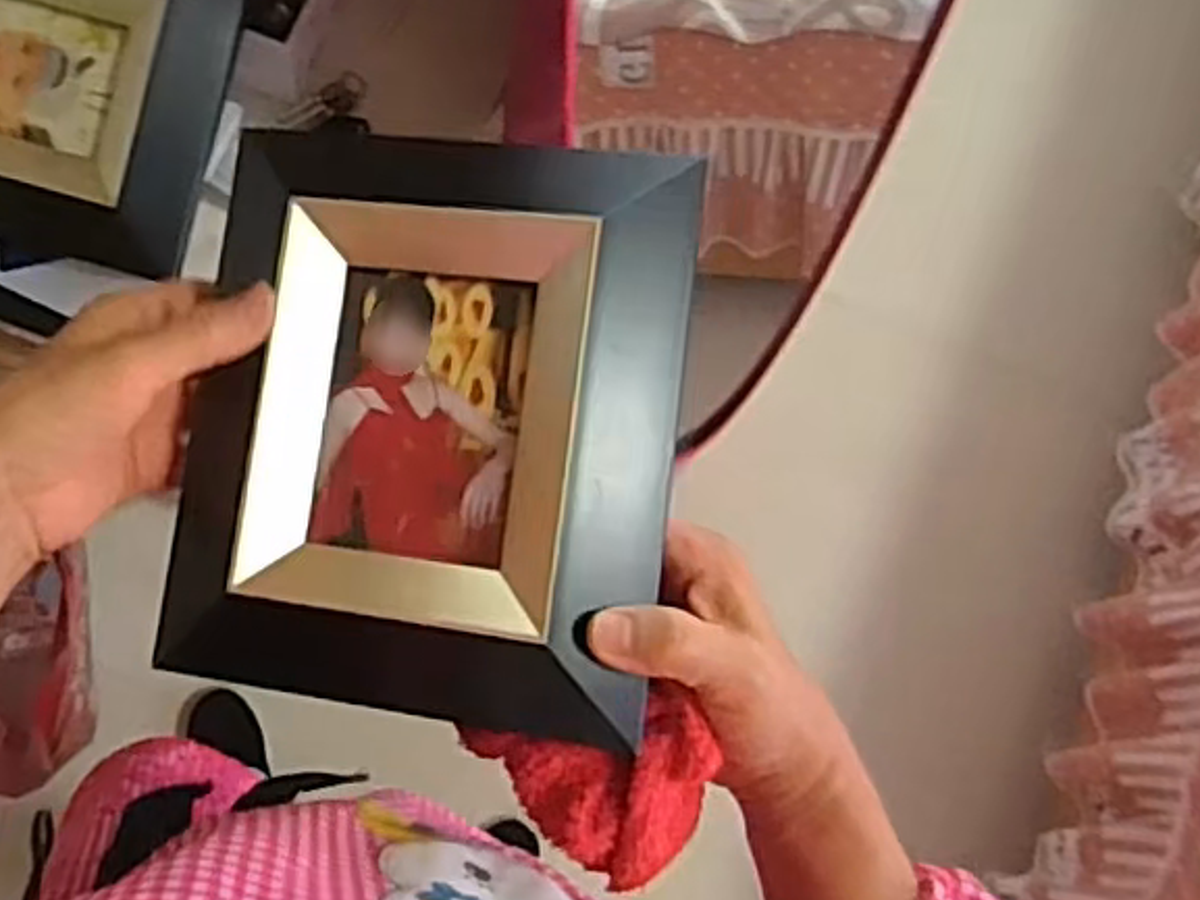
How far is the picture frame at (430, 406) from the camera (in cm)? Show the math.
Opposite edges: (471, 142), (398, 715)
Physical size ≈ 20.1 cm
Apparent size = sqrt((471 - 398)^2 + (715 - 142)^2) = 578 px
Focal length ≈ 1200 px
Depth = focal length * physical size / apparent size = 1200 * 20.1 / 578 = 41.7 cm
